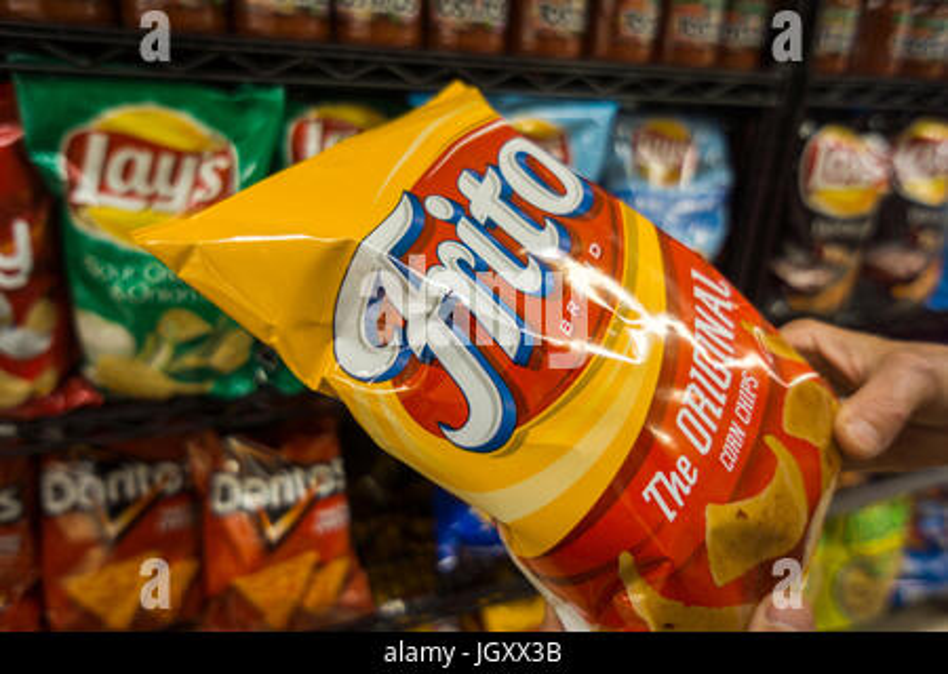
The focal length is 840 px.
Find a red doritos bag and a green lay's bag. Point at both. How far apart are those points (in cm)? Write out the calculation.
Red doritos bag: pixel (277, 531), depth ≈ 77.0 cm
Green lay's bag: pixel (133, 190), depth ≈ 66.0 cm
Offset across the image ≈ 30.7 cm
Depth offset = 77.0 − 66.0 = 11.0 cm
Distance = √(offset across the image² + depth offset²) = √(30.7² + 11.0²) = 32.6 cm
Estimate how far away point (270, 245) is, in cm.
53.6
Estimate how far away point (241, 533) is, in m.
0.76
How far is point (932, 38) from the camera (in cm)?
88.8
